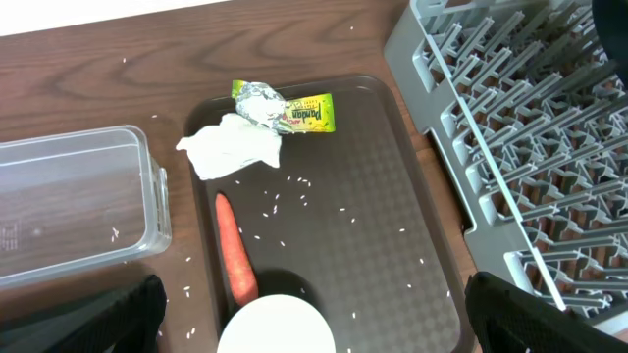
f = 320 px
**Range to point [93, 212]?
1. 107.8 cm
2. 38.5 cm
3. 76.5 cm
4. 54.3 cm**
2

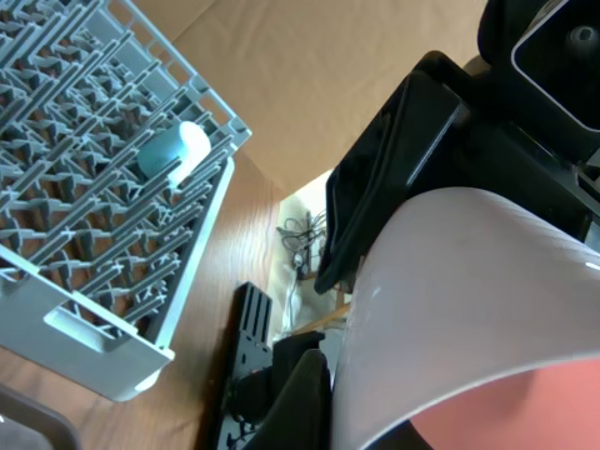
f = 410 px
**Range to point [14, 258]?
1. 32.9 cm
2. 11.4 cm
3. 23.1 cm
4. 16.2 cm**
1

